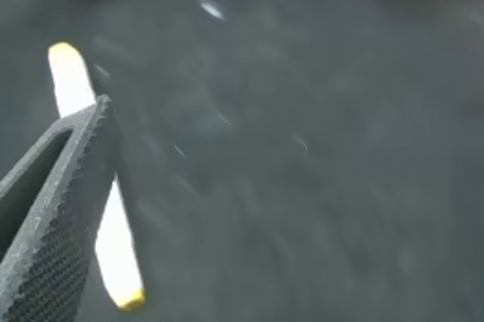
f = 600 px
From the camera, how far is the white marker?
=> About 33.3 cm from the camera.
